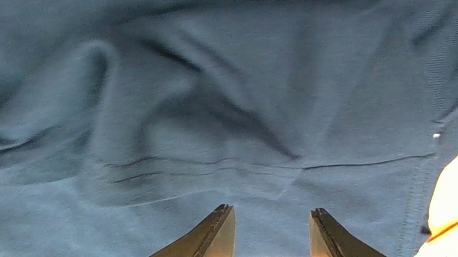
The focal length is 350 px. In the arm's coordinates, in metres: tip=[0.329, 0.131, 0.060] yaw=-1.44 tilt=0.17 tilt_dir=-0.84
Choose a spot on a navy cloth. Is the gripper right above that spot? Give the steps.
Navy cloth: pixel (146, 99)
Spot straight below the gripper: (263, 169)
Error right in the image ≈ -0.040 m
Error up in the image ≈ 0.052 m
Image right, in the arm's axes = (cos(yaw), sin(yaw)) = (cos(-1.44), sin(-1.44)) = (0.130, -0.991)
Image up, in the arm's axes = (-sin(yaw), cos(yaw)) = (0.991, 0.130)
Move = error right × image right + error up × image up = -0.040 × (0.130, -0.991) + 0.052 × (0.991, 0.130) = (0.046, 0.046) m
Target = tip + move = (0.329, 0.131) + (0.046, 0.046) = (0.375, 0.177) m
Distance to move = √(0.046² + 0.046²) = 0.065 m
Lined up (within 0.02 m)? 0.065 ≥ 0.02, so no
